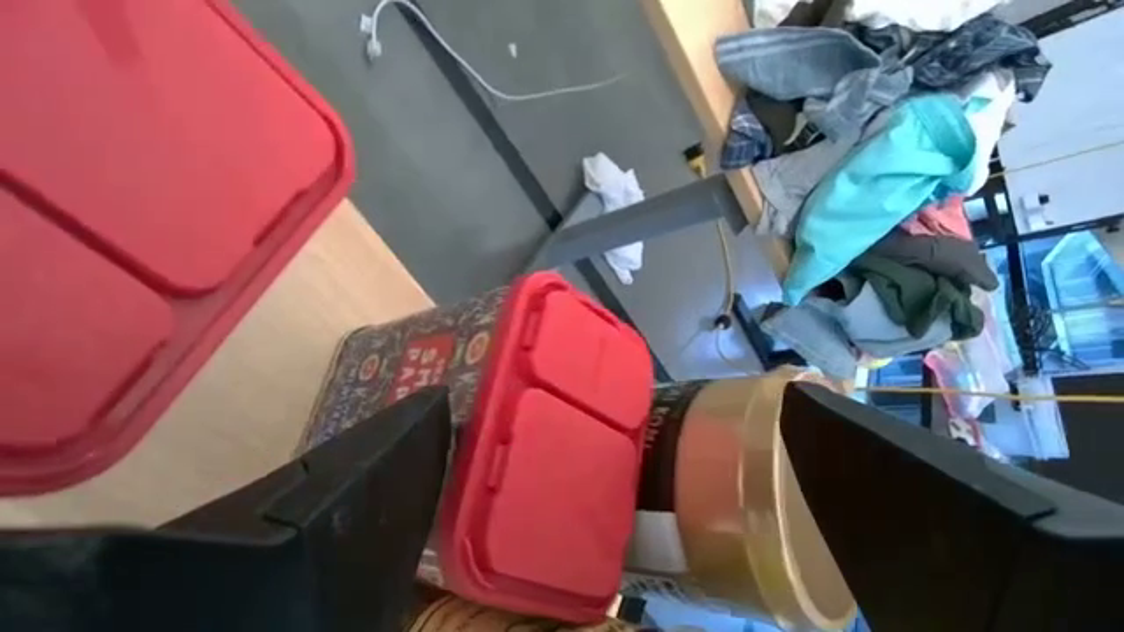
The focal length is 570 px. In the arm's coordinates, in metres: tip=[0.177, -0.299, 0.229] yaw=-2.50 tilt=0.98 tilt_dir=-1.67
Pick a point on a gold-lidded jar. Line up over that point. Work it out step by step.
Gold-lidded jar: at (747, 483)
Going straight down, the gripper lands at: (568, 413)
Gap right in the image ≈ 0.032 m
Gap up in the image ≈ -0.014 m
Image right, in the arm's axes = (cos(yaw), sin(yaw)) = (cos(-2.50), sin(-2.50)) = (-0.801, -0.598)
Image up, in the arm's axes = (-sin(yaw), cos(yaw)) = (0.598, -0.801)
Move = gap right * image right + gap up * image up = 0.032 * (-0.801, -0.598) + (-0.014) * (0.598, -0.801) = (-0.034, -0.008) m
Goal = tip + move = (0.177, -0.299) + (-0.034, -0.008) = (0.143, -0.307) m
Length of the move = sqrt((-0.034)^2 + (-0.008)^2) = 0.035 m
Lined up already (within 0.02 m)? 0.035 >= 0.02, so no
